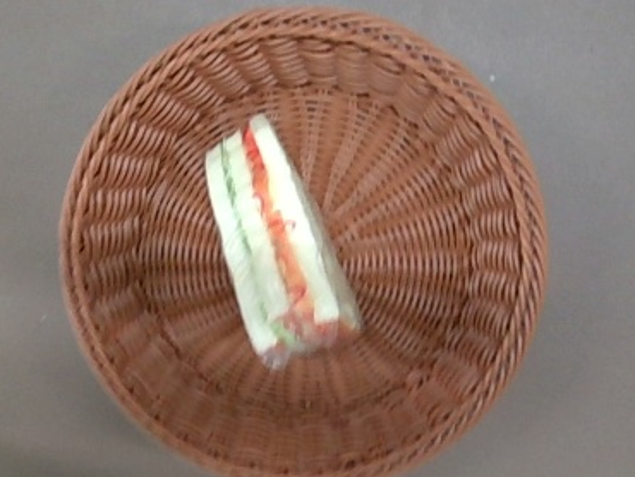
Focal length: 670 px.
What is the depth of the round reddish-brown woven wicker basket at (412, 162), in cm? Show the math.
Actual span: about 28.8 cm
Edge pixels: (103, 113), (507, 383)
Apparent span = sqrt((507 - 103)^2 + (383 - 113)^2) = 486 px
Depth = focal length * actual span / apparent span = 670 * 28.8 / 486 = 39.7 cm
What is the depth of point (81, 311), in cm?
41.3
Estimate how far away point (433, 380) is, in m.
0.444
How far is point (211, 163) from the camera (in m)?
0.399
